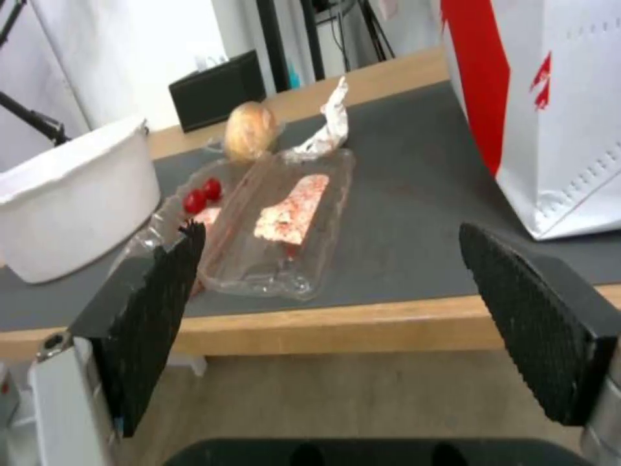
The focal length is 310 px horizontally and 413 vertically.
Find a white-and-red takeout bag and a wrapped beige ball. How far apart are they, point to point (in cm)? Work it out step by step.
White-and-red takeout bag: pixel (556, 97), depth ≈ 18.1 cm
Wrapped beige ball: pixel (250, 130), depth ≈ 47.2 cm
Difference across the image ≈ 24.2 cm
Depth difference = 47.2 − 18.1 = 29.1 cm
Total distance = √(difference across the image² + depth difference²) = √(24.2² + 29.1²) = 37.8 cm
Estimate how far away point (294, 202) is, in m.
0.34
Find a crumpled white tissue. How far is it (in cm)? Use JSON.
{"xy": [327, 126], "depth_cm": 47.7}
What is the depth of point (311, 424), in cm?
104.4
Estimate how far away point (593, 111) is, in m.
0.18
